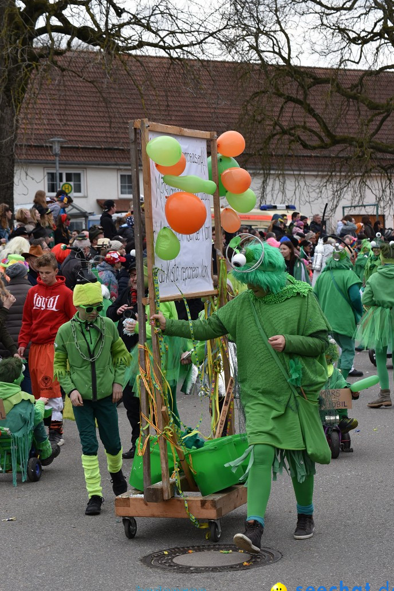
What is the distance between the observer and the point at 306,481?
32.0 ft

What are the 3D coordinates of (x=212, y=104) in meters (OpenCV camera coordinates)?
(0.34, -4.07, 33.72)

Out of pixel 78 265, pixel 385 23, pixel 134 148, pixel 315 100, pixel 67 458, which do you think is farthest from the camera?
pixel 315 100

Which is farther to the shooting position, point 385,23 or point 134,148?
point 385,23

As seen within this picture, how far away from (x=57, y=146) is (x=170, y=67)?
695cm

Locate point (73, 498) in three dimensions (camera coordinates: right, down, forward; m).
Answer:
(-0.96, 1.57, 12.20)

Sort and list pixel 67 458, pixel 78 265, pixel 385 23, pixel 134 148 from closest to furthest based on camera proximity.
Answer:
pixel 134 148 → pixel 67 458 → pixel 78 265 → pixel 385 23

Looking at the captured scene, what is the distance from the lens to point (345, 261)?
17.7 metres

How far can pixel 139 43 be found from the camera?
97.7 feet

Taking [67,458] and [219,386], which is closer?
[219,386]

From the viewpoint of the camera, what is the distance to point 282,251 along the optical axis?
21.3m

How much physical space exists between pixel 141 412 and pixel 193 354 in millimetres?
1323

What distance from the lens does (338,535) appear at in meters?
9.84

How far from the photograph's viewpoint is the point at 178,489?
9.95m

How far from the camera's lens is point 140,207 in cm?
1000

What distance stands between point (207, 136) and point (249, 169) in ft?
100

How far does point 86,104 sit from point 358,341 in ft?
145

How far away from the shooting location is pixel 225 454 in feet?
33.3

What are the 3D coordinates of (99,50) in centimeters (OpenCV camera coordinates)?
(-185, -463, 2985)

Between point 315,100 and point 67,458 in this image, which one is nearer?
point 67,458

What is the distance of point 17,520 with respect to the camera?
1124cm

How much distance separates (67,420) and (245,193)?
7.95 meters

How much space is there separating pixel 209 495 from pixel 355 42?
2765 centimetres
